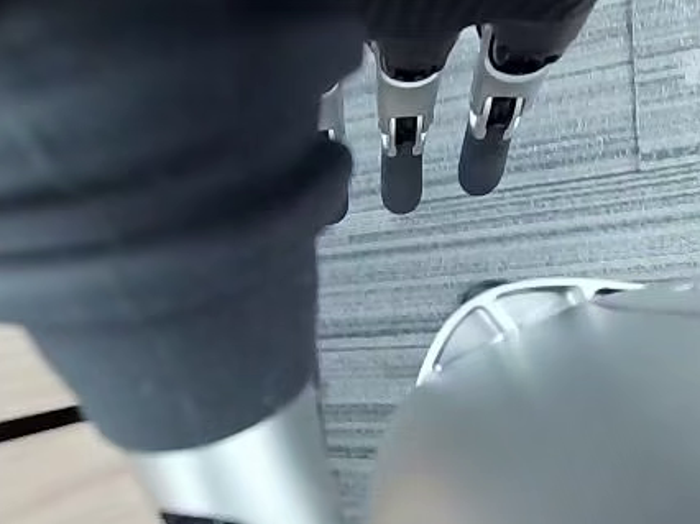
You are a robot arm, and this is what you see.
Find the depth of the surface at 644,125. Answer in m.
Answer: 0.56m
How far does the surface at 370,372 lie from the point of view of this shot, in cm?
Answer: 61cm
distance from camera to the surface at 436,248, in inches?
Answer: 24in
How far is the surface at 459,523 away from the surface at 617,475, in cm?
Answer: 2cm
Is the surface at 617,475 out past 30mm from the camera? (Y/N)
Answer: Y
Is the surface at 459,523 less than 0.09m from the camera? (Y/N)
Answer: Y
